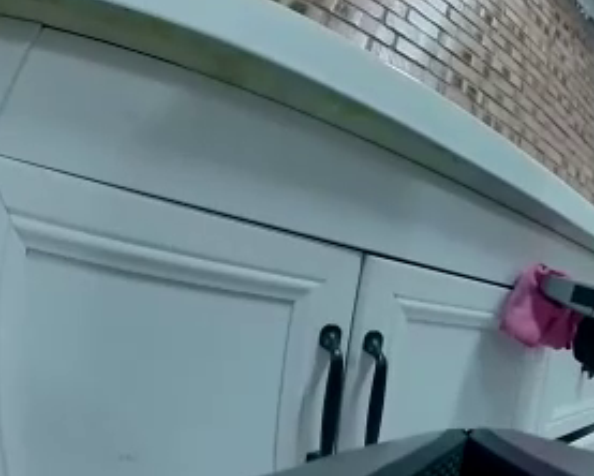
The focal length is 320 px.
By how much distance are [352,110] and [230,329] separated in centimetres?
18.2

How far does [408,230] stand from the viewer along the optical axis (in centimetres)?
28.0

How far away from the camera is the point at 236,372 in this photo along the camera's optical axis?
0.24 meters

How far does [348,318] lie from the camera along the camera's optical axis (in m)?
0.26

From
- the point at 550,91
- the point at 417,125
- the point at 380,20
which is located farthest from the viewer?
the point at 550,91

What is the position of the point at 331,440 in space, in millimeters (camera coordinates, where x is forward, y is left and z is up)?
(232, -15, -156)

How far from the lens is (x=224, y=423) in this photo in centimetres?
23.7

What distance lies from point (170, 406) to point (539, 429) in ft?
1.44

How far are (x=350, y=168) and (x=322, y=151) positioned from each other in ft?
0.09

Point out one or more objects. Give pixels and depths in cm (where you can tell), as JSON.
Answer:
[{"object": "doors", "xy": [127, 354]}, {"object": "cloth", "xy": [532, 311], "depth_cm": 27.5}]

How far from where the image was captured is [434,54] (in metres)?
0.85

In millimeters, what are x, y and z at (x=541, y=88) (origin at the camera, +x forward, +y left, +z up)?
(999, -920, 655)

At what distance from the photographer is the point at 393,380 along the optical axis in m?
0.27

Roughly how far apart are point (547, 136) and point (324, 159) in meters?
1.24

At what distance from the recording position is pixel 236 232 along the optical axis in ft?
0.81

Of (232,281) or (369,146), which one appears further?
(369,146)

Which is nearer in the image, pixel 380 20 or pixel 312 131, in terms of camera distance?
pixel 312 131

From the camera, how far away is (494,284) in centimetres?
30.7
